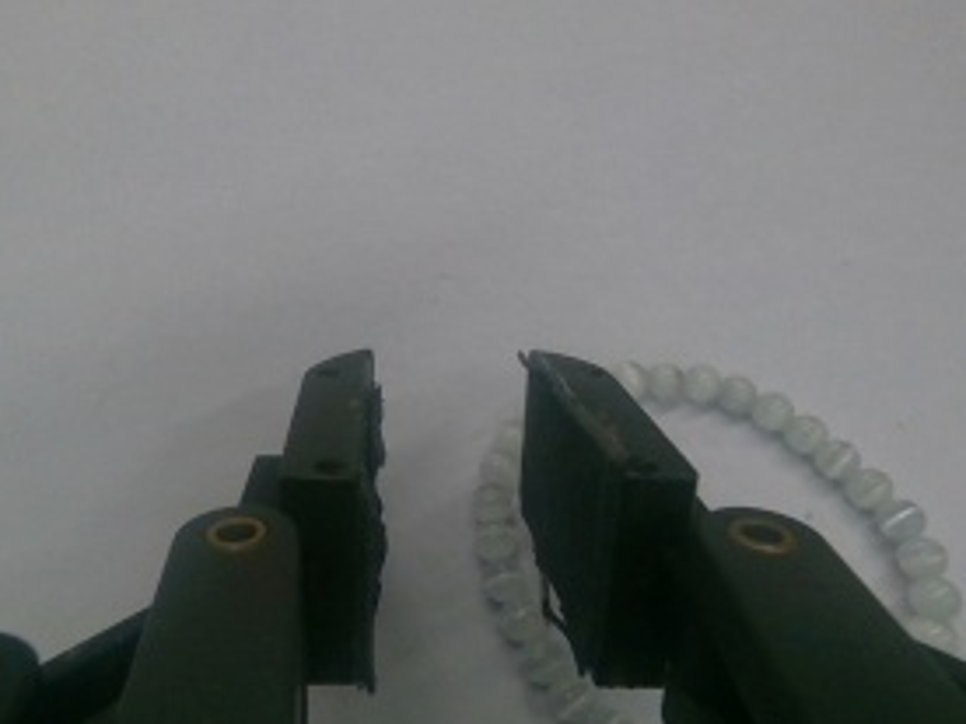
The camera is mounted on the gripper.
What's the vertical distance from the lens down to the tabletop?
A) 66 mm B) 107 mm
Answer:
B
